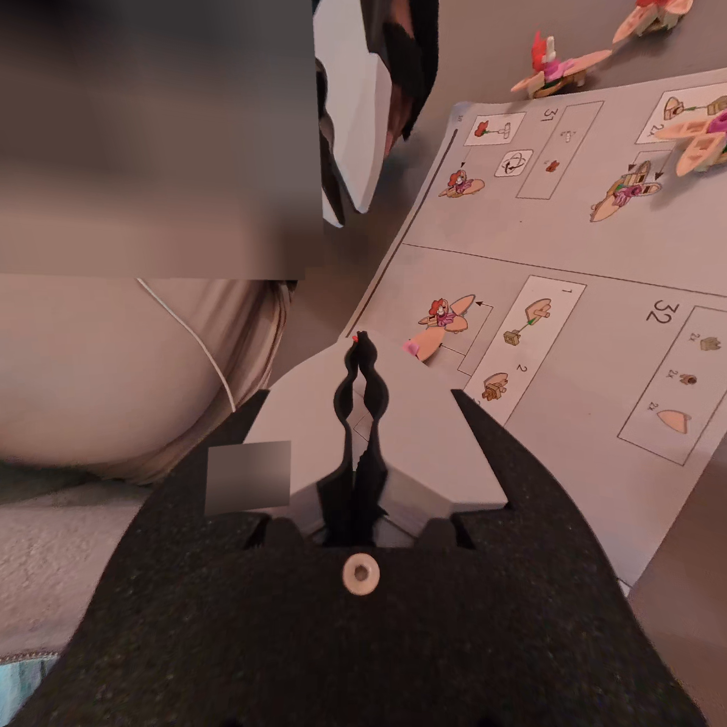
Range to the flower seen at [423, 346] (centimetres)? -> Its depth is about 16.7 cm.
